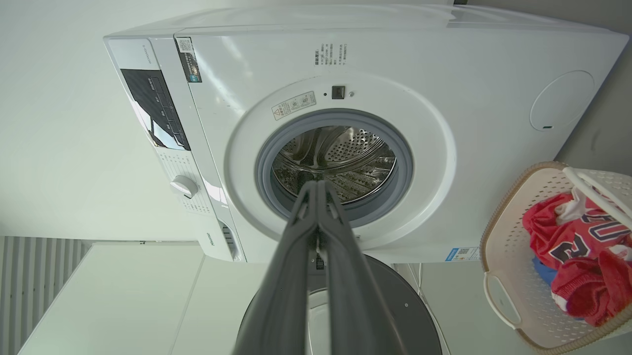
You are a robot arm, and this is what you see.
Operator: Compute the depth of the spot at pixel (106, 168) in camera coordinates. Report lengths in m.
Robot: 1.215 meters
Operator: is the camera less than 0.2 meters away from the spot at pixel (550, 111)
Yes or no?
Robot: no
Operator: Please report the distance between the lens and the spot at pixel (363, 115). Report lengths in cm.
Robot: 44.4 centimeters
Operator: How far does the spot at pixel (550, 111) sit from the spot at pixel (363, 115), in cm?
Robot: 32.9 centimeters
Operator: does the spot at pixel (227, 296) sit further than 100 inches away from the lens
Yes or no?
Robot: no
